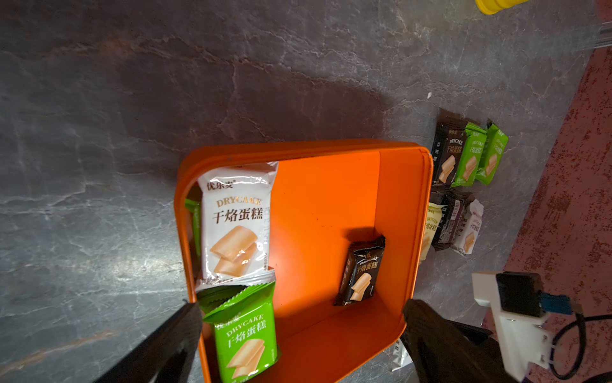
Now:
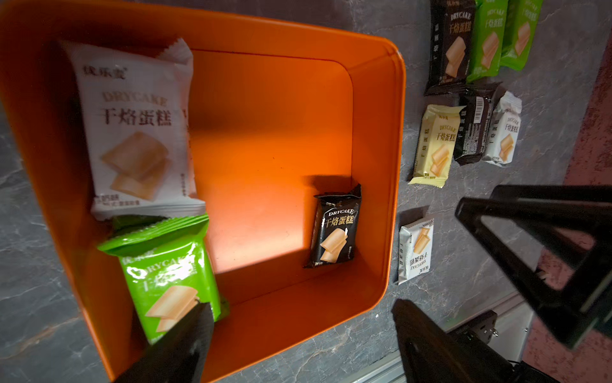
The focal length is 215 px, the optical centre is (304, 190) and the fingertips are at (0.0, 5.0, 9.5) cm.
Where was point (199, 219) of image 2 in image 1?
[270, 283]
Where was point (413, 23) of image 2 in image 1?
[422, 136]
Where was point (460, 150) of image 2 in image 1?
[437, 238]
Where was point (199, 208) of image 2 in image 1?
[272, 275]
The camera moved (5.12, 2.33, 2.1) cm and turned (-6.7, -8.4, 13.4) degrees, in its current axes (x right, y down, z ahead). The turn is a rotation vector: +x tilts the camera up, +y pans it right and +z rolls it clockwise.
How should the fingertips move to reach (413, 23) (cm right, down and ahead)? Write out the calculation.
Same point in image 1: (422, 136)
Lens distortion: small, but non-square pixels can throw off triangulation
Estimated depth ~ 19.8 cm
Right of the camera ~ 10.1 cm
Down from the camera ~ -14.4 cm
From the fingertips = (right, down, depth) - fingertips = (10.1, -14.4, 19.8) - (0.0, 5.0, 9.5) = (10.1, -19.4, 10.3) cm
Between the fingers? no
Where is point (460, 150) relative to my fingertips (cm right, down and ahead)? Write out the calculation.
Same point in image 1: (437, 238)
Lens distortion: small
Corrected for the turn = (437, 238) rotated by (6.7, 8.4, -13.4) degrees = (489, 177)
Parallax in x = 489 - 460 = 29 px
Pixels from centre = 489 - 304 = 185 px
Depth = (focal length * move right - pixels from centre * move ahead) / parallax = (215 * 5.12 - 185 * 2.1) / 29 = (1100.8 - 388.5) / 29 = 712.3 / 29 = 24.6 cm
Right of the camera ~ 17.9 cm
Down from the camera ~ -4.2 cm
From the fingertips = (right, down, depth) - fingertips = (17.9, -4.2, 24.6) - (0.0, 5.0, 9.5) = (17.9, -9.2, 15.1) cm
Between the fingers? no
